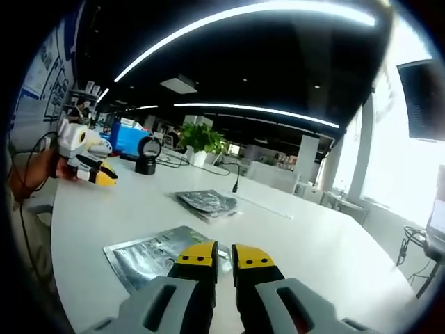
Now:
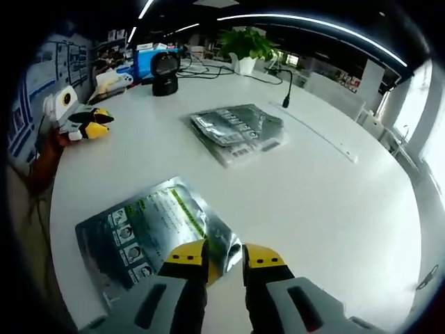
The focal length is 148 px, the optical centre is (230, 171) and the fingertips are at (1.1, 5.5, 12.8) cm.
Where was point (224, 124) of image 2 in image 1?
[201, 201]
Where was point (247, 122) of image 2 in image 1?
[215, 201]
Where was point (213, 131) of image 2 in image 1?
[196, 204]
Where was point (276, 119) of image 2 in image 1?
[231, 199]
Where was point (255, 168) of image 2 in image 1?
[226, 225]
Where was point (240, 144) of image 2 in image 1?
[214, 212]
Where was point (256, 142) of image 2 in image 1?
[223, 211]
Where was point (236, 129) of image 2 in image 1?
[209, 204]
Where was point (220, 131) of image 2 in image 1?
[200, 204]
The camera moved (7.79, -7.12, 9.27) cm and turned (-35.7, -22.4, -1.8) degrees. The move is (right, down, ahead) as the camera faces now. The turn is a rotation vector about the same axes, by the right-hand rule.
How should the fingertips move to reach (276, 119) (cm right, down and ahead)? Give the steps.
Match in image 1: (231, 199)
Lens distortion: too large to triangulate
Depth ≈ 27.2 cm
Right of the camera ≈ 9.1 cm
Down from the camera ≈ -10.4 cm
Offset = (right, down, depth) − fingertips = (9.1, -10.4, 27.2) − (1.1, 5.5, 12.8) = (8.0, -15.9, 14.4) cm
Between the fingers? no
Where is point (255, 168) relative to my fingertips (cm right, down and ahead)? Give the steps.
Match in image 1: (226, 225)
Lens distortion: too large to triangulate
Depth ≈ 19.5 cm
Right of the camera = (x − centre x) × depth / focal length = (255 − 230) × 19.5 / 148 = 3.3 cm
Down from the camera = (y − centre y) × depth / focal length = (168 − 171) × 19.5 / 148 = -0.4 cm
Offset = (right, down, depth) − fingertips = (3.3, -0.4, 19.5) − (1.1, 5.5, 12.8) = (2.2, -5.9, 6.7) cm
Between the fingers? no
